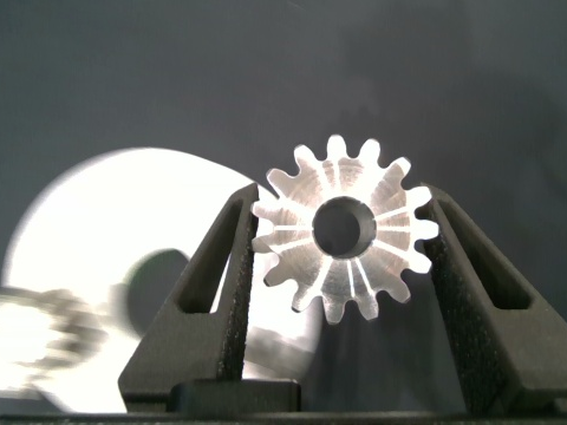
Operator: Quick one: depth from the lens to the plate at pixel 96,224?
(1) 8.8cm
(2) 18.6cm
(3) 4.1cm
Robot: (2)
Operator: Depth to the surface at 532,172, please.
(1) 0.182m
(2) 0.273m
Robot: (1)
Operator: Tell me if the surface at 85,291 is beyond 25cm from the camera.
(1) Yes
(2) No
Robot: (2)
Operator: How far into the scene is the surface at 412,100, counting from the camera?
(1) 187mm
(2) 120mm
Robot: (1)
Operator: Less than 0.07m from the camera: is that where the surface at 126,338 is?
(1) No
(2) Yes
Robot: (1)
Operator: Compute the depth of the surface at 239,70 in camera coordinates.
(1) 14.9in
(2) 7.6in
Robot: (2)
